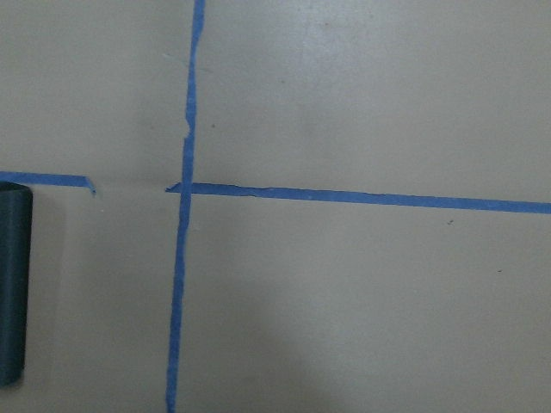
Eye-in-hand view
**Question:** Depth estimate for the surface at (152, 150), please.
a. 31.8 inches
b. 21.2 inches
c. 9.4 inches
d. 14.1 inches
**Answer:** d

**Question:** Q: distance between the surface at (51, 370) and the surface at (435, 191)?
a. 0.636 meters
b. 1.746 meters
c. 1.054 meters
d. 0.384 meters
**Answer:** d

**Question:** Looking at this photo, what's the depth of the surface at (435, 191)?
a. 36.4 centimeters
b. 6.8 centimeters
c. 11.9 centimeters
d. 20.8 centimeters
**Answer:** a

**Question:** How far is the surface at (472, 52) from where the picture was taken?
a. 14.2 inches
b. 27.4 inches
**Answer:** a

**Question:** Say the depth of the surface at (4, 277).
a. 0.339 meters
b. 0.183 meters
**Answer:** a

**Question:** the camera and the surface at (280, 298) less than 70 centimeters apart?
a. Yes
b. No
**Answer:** a

